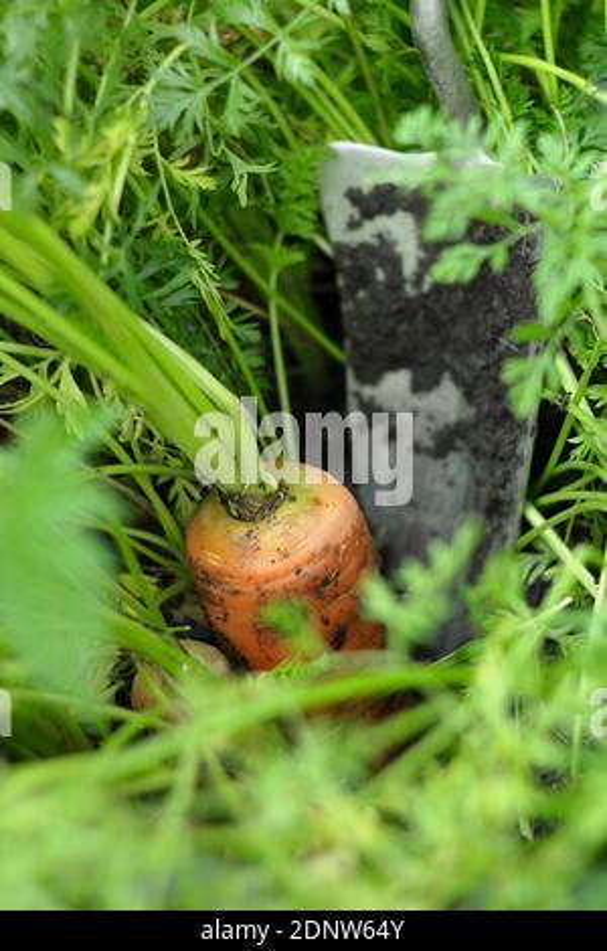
How far is the plant stem at x=270, y=292 to the carrot at x=284, y=567?
roughly 3in
Estimate how far from the lens the spade blade at x=427, y=355 is.
roughly 20in
Estimate how far from the lens the thin green stalk at x=280, y=363 is.
roughly 21in
what is distance of the spot at pixel x=282, y=98 to the camera
roughly 21in
